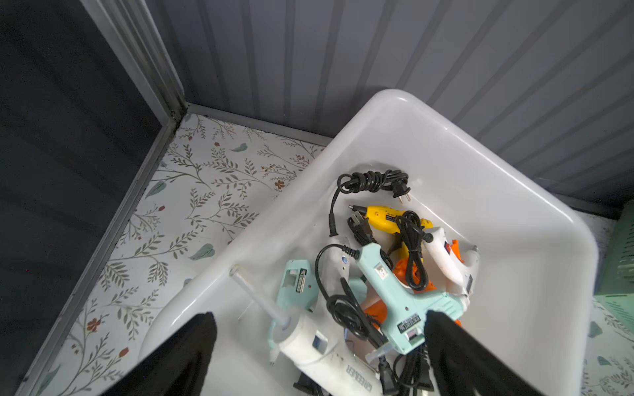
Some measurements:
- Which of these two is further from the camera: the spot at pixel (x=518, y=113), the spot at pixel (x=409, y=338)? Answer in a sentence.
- Out of the spot at pixel (x=518, y=113) and the spot at pixel (x=409, y=338), the one further from the camera is the spot at pixel (x=518, y=113).
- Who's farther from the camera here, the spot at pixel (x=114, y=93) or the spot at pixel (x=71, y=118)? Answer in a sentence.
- For the spot at pixel (x=114, y=93) versus the spot at pixel (x=71, y=118), the deeper object is the spot at pixel (x=114, y=93).
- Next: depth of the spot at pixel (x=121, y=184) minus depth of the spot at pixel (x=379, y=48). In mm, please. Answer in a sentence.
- The depth of the spot at pixel (x=121, y=184) minus the depth of the spot at pixel (x=379, y=48) comes out to 62 millimeters.
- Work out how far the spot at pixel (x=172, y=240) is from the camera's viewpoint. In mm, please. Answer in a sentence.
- The spot at pixel (x=172, y=240) has a depth from the camera of 305 millimeters.
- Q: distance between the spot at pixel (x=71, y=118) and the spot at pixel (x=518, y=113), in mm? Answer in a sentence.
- The spot at pixel (x=71, y=118) and the spot at pixel (x=518, y=113) sit about 606 millimeters from each other.
